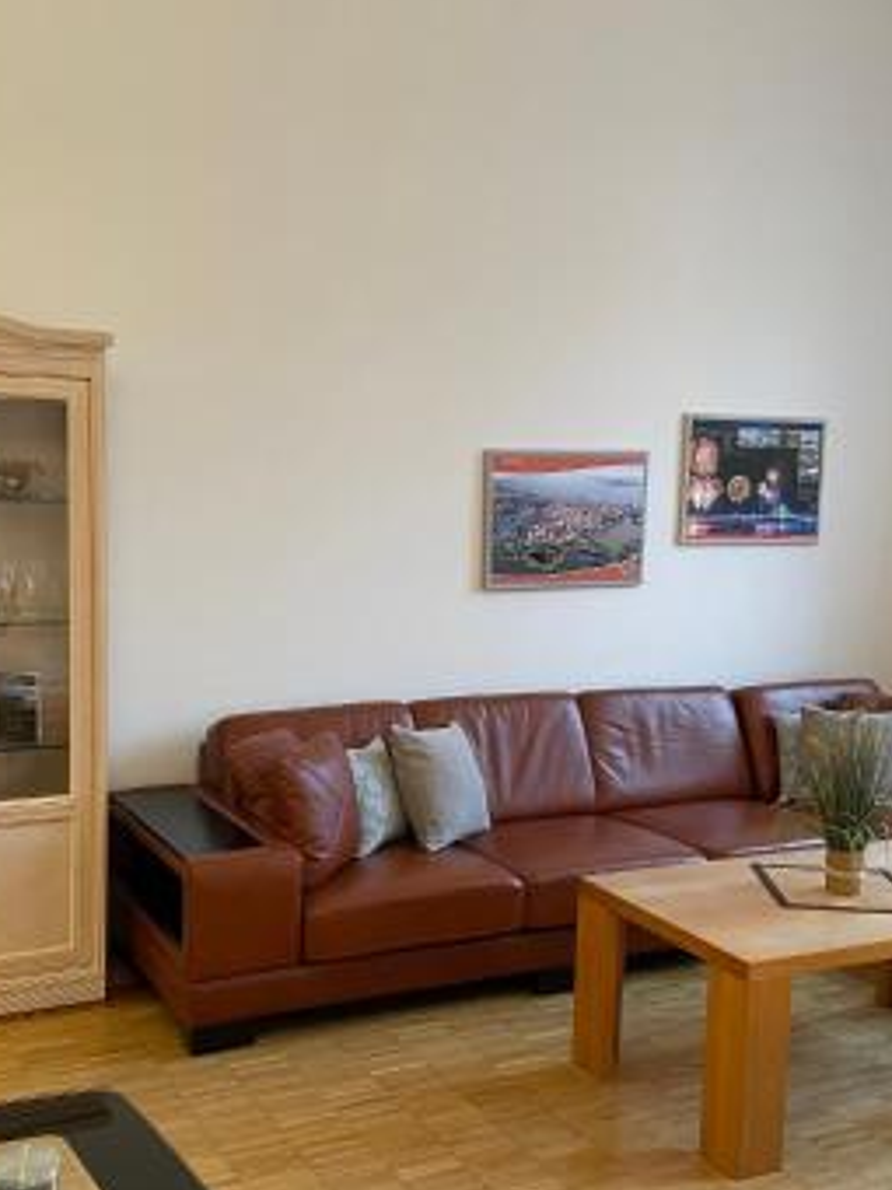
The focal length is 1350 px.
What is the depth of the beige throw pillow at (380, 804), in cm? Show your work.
Edges: (372, 739), (383, 848)
True size ≈ 32.8 cm
Apparent size = √((383 − 372)² + (848 − 739)²) = 110 px
Distance from the camera = focal length × true size / apparent size = 1350 × 32.8 / 110 = 402.5 cm
